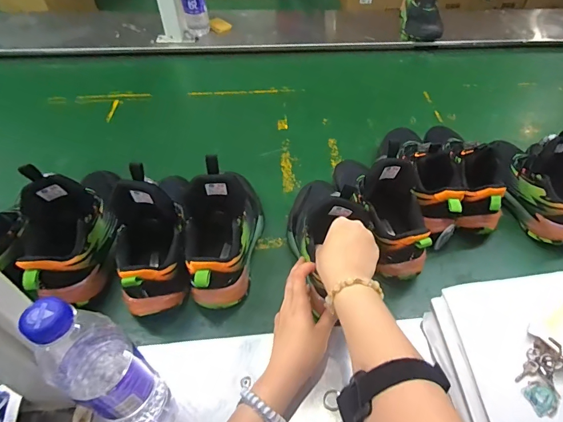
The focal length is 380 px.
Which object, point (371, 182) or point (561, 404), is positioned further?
point (371, 182)

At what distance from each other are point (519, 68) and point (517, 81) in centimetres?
6.3

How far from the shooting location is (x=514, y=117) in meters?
0.852

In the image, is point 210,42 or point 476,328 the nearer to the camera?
point 476,328

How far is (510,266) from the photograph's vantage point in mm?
621

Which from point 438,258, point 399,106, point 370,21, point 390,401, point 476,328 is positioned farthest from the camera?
point 370,21

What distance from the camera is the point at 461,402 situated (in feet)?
1.419

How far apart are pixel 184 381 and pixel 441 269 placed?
1.415 ft

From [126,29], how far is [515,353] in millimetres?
1153

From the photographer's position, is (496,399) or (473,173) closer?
(496,399)

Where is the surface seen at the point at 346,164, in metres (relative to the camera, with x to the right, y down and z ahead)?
(0.118, -0.084, 0.670)

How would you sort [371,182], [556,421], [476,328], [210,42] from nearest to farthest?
[556,421] → [476,328] → [371,182] → [210,42]

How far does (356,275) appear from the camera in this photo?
0.405 m

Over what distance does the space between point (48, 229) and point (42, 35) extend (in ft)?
2.488

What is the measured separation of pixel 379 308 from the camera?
375 mm

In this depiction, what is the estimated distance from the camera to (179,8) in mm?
993

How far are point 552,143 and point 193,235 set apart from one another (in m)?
0.572

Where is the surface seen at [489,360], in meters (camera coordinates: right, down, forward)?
(0.249, 0.178, 0.447)

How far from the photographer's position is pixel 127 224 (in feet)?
1.738

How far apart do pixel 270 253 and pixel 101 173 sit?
331 millimetres

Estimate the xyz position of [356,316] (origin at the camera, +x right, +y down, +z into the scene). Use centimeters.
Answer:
(7.3, 10.0, 36.6)

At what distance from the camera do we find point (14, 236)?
1.844ft

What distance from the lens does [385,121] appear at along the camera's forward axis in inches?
32.70
